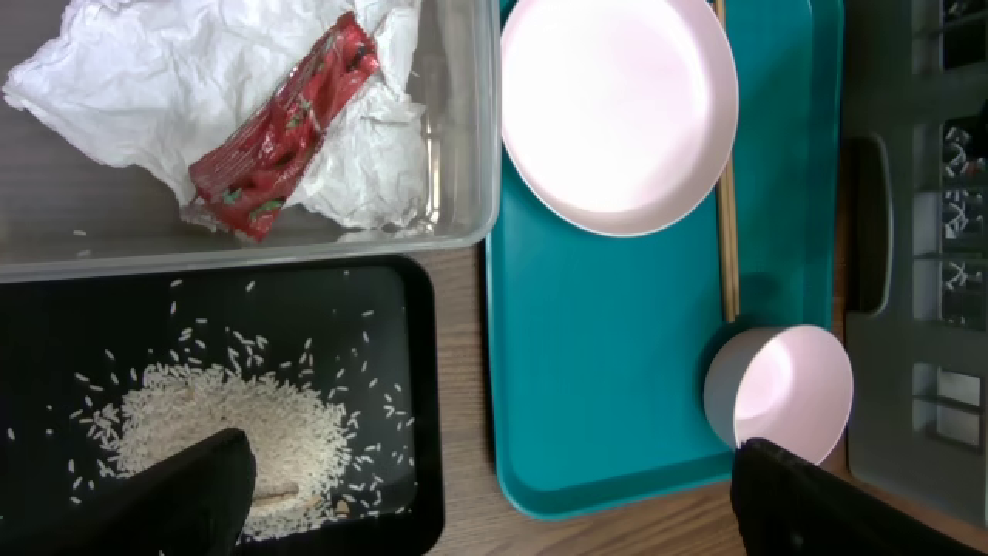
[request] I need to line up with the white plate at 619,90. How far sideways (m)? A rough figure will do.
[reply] right by 0.09 m
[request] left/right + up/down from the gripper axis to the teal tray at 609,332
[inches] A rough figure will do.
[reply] right by 3 in; down by 5 in
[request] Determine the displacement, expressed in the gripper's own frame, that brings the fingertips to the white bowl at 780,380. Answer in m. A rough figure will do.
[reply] right by 0.24 m; down by 0.19 m; forward by 0.27 m
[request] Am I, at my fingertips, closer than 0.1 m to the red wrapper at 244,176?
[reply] nope
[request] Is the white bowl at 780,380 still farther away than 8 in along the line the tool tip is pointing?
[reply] yep
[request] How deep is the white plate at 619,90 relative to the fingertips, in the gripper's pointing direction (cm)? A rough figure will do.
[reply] about 31 cm
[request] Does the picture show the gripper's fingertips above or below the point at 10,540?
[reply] above
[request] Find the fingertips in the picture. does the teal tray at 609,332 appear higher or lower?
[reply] higher
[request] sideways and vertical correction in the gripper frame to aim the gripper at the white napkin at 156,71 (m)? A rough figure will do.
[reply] left by 0.17 m; up by 0.06 m
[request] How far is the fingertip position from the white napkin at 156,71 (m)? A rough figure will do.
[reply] about 0.27 m
